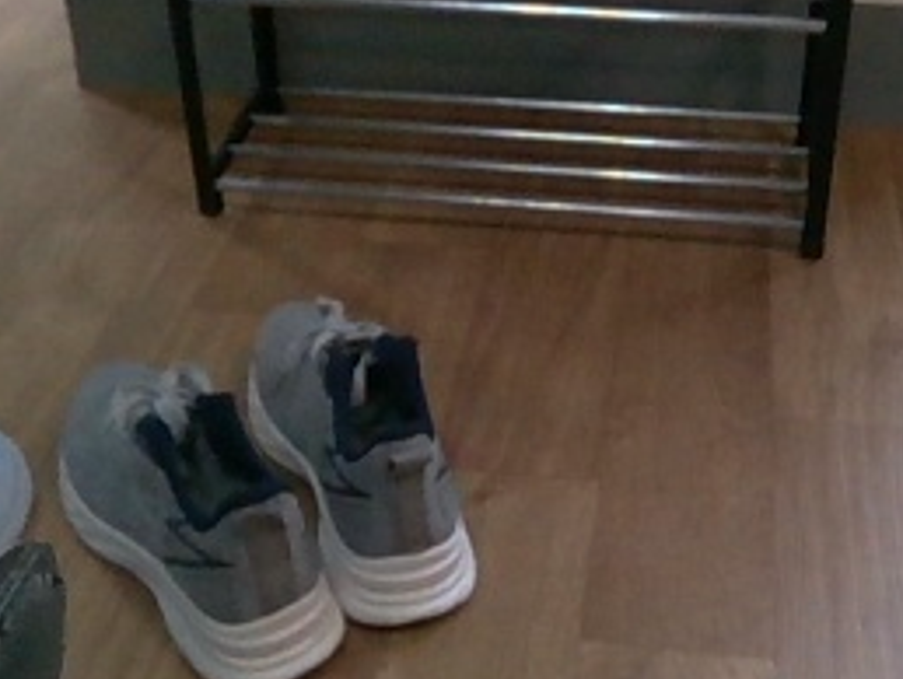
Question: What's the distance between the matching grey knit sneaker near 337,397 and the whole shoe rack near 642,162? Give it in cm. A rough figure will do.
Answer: 50 cm

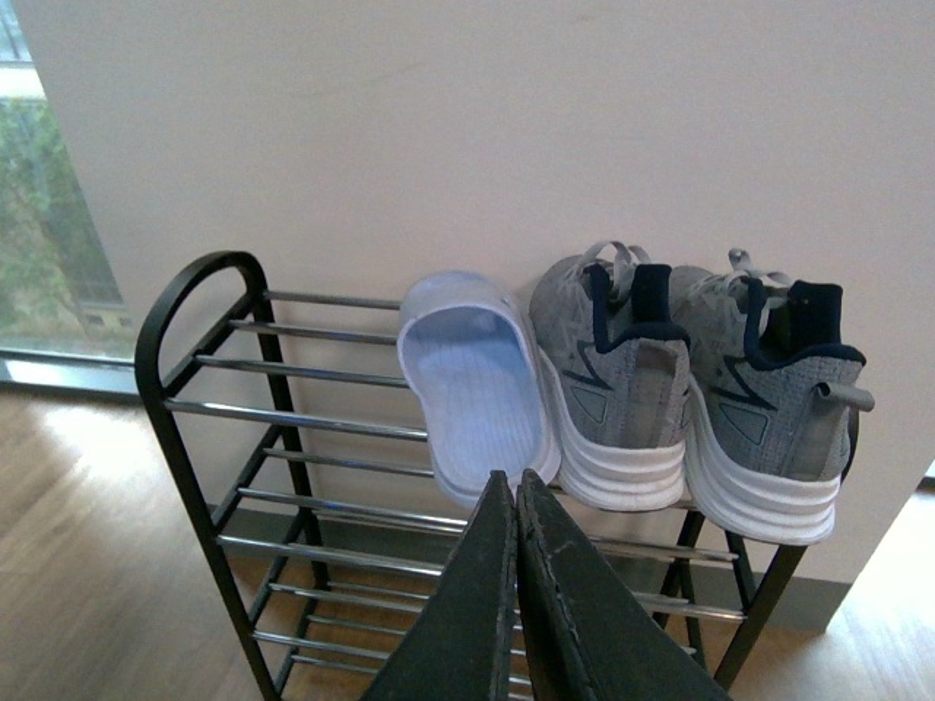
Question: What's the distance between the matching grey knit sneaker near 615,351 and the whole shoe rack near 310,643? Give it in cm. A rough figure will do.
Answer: 52 cm

